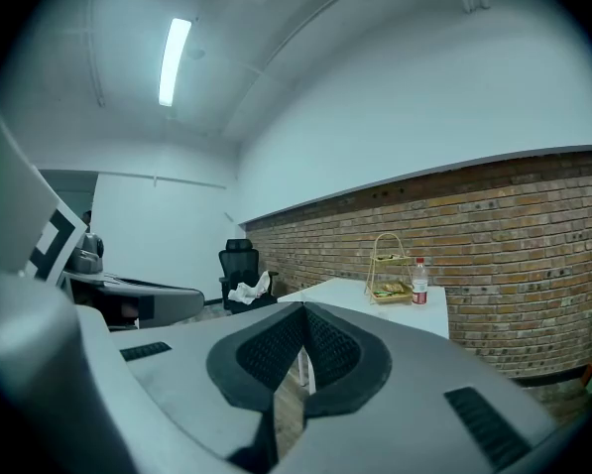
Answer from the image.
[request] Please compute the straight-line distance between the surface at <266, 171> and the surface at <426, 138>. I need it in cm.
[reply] 170.9 cm
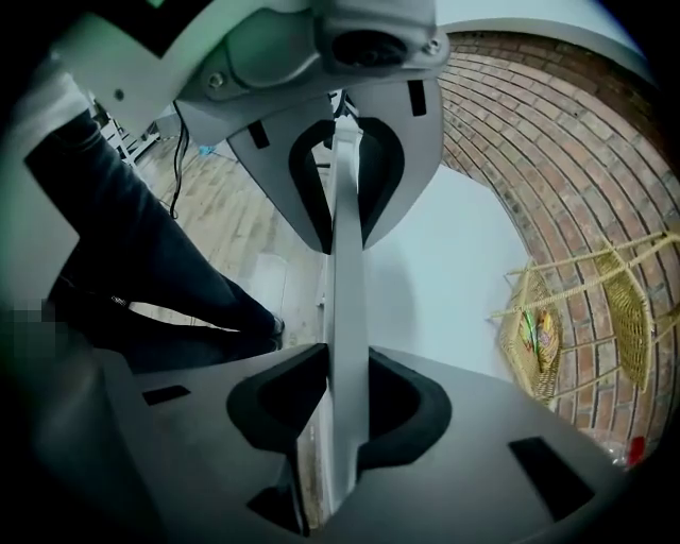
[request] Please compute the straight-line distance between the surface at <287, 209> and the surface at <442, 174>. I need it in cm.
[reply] 47.4 cm
